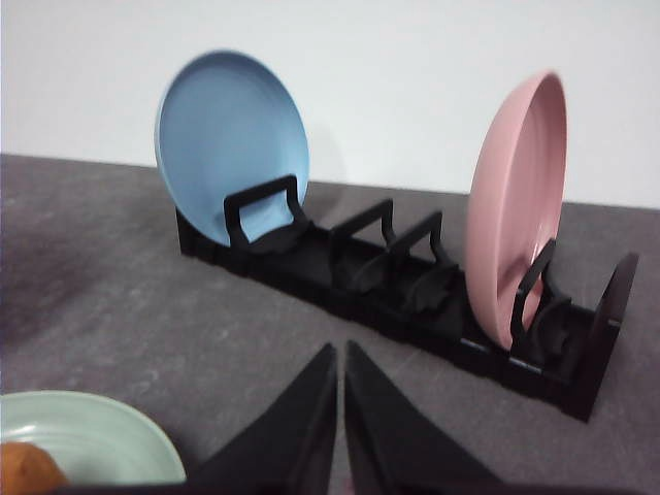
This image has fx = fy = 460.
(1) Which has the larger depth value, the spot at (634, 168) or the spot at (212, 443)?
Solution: The spot at (634, 168)
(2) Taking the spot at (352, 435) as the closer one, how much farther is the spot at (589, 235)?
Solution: ~486 mm
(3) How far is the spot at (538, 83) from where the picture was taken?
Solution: ~289 mm
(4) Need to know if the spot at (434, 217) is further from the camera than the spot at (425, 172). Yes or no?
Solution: No
